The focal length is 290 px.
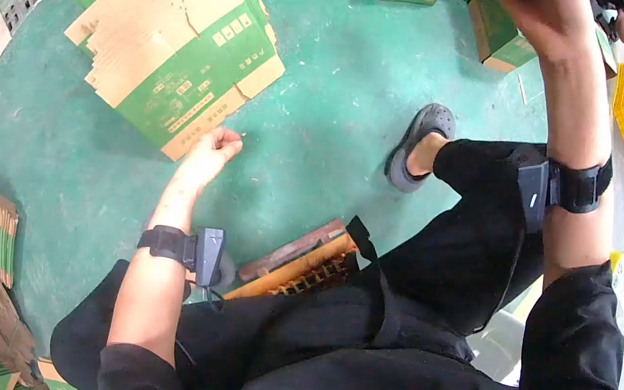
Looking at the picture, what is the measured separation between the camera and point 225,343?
33.6 cm

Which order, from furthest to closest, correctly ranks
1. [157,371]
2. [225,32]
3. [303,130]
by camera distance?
[303,130], [225,32], [157,371]

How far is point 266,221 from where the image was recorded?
0.68 meters

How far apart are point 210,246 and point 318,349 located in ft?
0.56

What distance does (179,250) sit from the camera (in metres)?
0.29

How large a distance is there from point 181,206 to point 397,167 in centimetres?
48.3

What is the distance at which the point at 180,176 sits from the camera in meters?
0.32

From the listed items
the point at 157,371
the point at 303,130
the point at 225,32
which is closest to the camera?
the point at 157,371

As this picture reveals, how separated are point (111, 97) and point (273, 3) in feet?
1.64

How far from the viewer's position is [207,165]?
344 millimetres

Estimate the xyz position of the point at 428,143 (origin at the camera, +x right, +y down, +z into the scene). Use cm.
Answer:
(25.1, -10.7, 58.0)

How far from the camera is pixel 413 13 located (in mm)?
729

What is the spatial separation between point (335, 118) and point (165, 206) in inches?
19.31

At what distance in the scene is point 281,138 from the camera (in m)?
0.67

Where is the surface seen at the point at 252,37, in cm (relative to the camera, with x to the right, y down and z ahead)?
(-12.0, -34.7, 56.0)

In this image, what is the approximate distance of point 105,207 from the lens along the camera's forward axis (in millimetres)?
639

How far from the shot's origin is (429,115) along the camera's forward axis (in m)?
0.65

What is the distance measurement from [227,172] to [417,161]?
43.0 centimetres

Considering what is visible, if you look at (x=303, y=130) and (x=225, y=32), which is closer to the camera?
(x=225, y=32)

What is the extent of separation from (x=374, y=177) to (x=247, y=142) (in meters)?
0.31

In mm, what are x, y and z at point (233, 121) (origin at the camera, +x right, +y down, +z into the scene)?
(-184, -175, 658)

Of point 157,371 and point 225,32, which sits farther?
point 225,32
